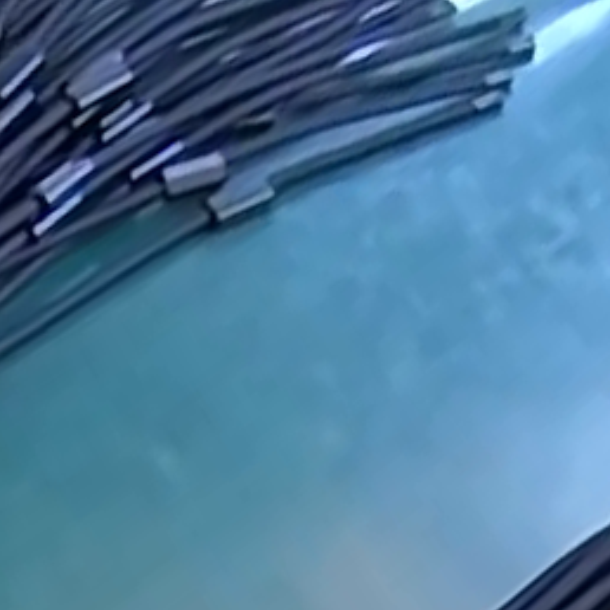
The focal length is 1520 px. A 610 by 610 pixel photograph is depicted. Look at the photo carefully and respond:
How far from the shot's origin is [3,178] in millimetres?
415

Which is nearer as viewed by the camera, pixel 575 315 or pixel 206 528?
pixel 206 528

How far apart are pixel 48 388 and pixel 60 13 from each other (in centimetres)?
13.8

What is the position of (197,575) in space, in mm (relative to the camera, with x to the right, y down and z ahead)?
(-25, 62, 362)

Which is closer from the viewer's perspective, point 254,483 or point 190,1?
point 254,483

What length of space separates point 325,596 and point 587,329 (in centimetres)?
10.7

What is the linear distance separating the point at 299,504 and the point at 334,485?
10 mm

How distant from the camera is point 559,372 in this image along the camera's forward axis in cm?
40.3

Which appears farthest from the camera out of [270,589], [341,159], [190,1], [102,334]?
[190,1]

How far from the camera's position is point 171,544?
0.365m

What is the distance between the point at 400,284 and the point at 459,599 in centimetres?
9.3

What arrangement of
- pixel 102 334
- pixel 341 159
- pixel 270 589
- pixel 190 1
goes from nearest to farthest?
1. pixel 270 589
2. pixel 102 334
3. pixel 341 159
4. pixel 190 1

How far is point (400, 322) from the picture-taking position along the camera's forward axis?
1.348 ft

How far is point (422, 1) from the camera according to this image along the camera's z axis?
496 mm

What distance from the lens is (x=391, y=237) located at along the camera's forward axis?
429mm

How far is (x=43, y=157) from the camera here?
0.421m

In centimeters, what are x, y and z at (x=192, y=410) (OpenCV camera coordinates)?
(-2.8, 2.6, 39.0)

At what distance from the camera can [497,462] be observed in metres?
0.384

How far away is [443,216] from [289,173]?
0.046 meters

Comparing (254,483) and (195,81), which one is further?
(195,81)

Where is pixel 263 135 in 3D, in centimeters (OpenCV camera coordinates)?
(-1.2, -5.0, 44.6)

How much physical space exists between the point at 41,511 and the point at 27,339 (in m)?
0.049

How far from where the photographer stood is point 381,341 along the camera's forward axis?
0.406 meters
